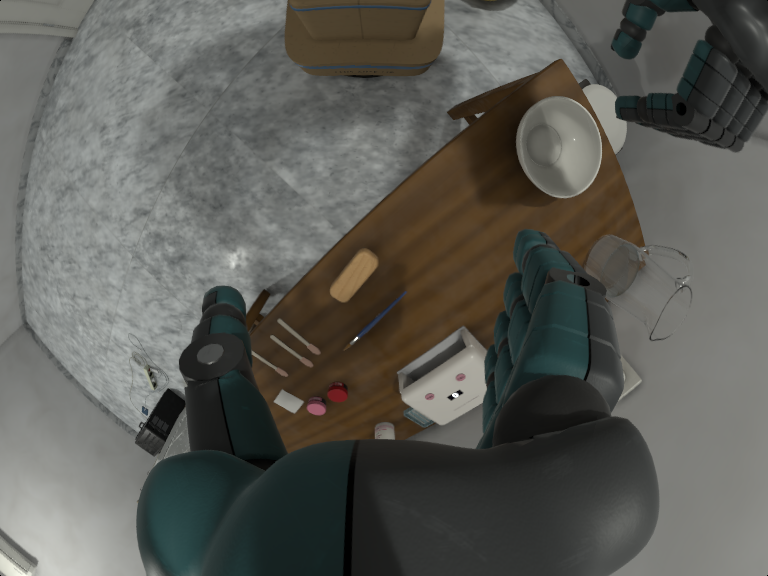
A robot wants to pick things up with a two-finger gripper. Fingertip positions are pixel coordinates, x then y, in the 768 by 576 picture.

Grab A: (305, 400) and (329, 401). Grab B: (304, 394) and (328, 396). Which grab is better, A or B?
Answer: A

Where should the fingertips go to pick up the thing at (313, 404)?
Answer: [[304, 399], [330, 405]]

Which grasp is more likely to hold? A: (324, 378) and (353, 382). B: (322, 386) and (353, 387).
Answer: B

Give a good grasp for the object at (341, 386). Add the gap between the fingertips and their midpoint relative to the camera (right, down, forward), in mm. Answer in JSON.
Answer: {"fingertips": [[323, 386], [352, 390]], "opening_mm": 63, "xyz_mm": [-100, 219, 596]}

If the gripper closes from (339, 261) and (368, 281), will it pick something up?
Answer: Yes

